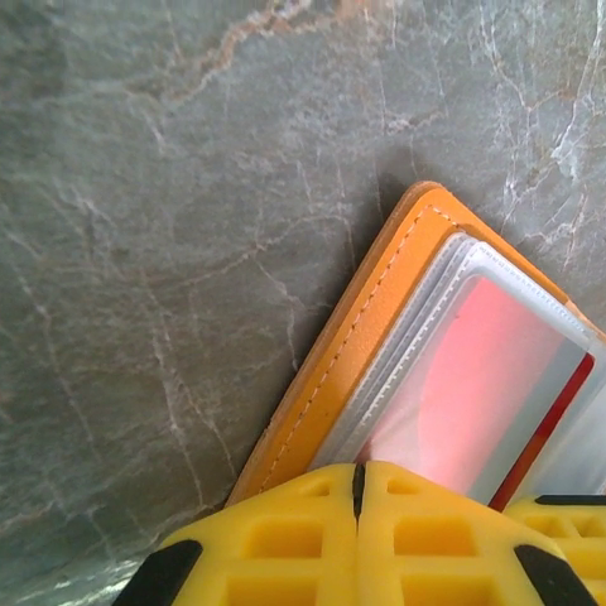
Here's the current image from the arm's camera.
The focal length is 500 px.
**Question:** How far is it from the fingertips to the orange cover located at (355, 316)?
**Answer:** 34 mm.

